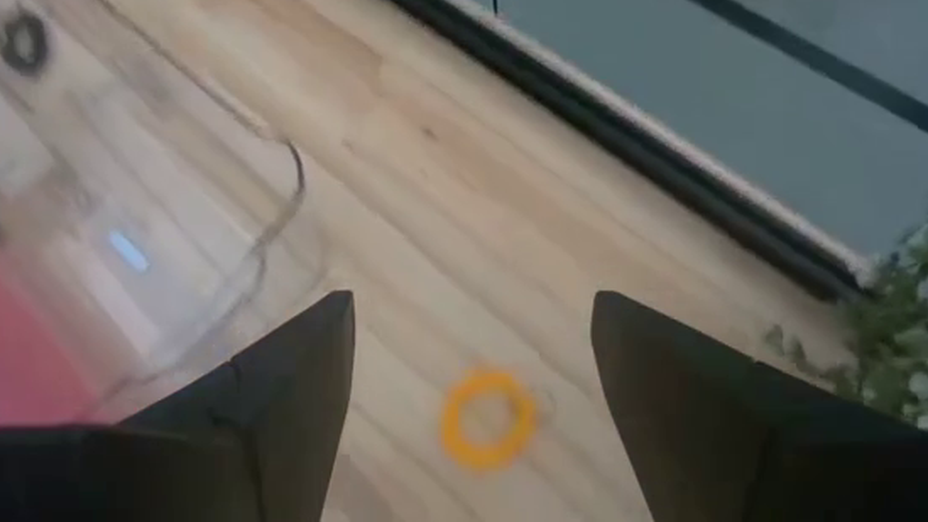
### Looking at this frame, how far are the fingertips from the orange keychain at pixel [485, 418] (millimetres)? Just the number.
220

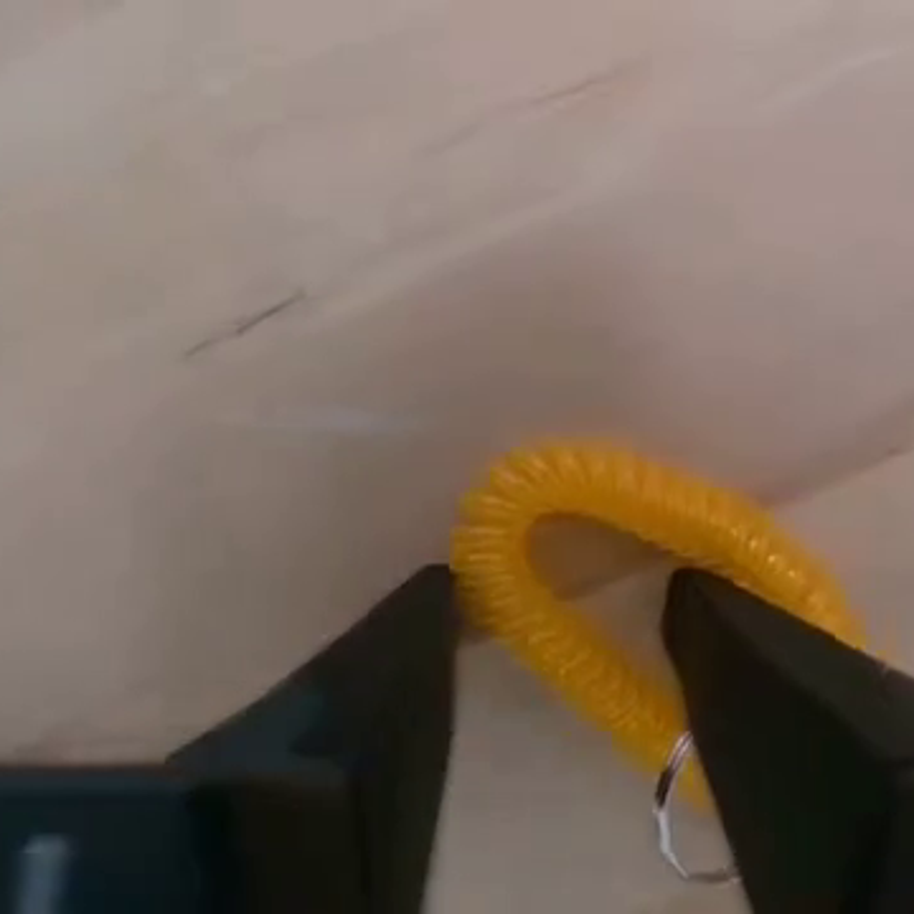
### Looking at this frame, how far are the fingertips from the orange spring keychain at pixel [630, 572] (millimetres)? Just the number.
9

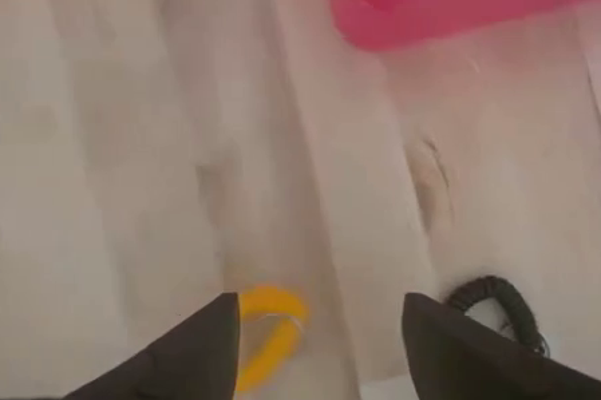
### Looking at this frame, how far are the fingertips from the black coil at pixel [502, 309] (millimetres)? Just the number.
119

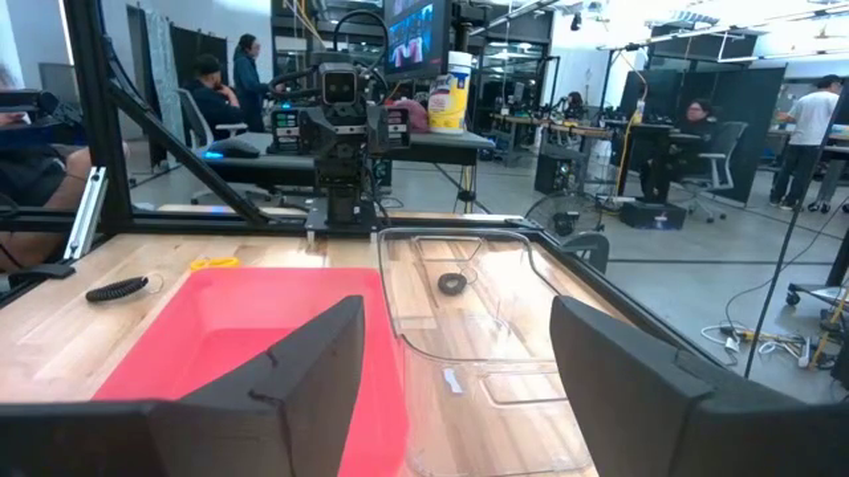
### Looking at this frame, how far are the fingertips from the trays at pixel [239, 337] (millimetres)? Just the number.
386

